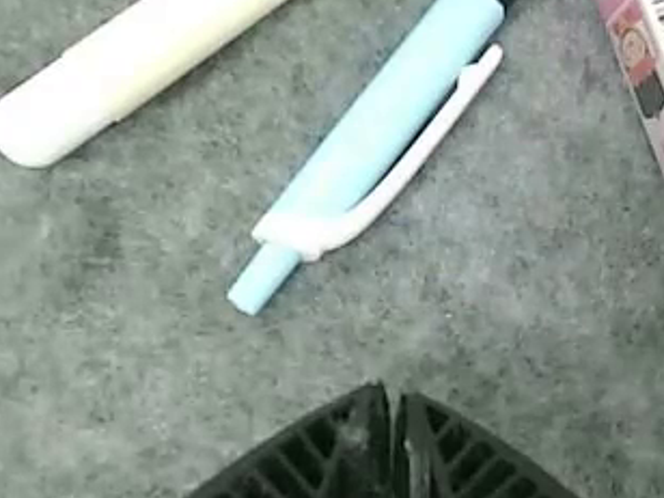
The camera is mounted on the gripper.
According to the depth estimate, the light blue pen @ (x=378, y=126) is 0.155 m from the camera.
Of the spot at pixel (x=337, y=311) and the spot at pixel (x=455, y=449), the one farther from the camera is the spot at pixel (x=337, y=311).
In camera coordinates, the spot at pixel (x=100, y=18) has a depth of 0.158 m.
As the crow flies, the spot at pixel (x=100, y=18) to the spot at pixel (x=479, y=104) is 0.061 m.
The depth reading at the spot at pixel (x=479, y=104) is 0.163 m.
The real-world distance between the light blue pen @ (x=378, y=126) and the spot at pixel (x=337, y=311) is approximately 0.030 m.
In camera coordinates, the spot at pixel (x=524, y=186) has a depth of 0.160 m.
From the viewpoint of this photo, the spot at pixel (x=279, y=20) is 0.162 m away.
